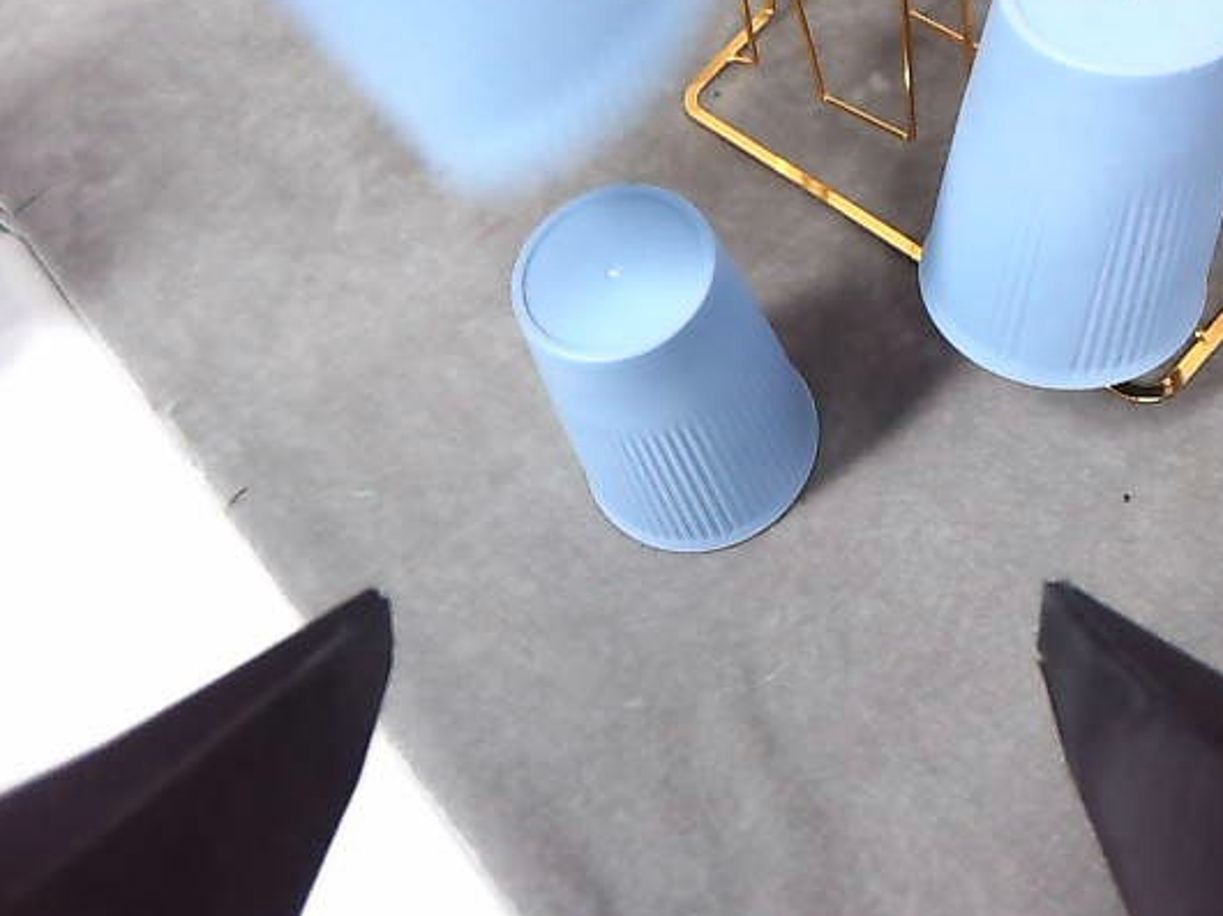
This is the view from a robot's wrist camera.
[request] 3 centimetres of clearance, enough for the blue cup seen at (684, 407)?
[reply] no
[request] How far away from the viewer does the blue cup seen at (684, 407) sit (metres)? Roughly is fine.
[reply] About 0.28 metres from the camera.
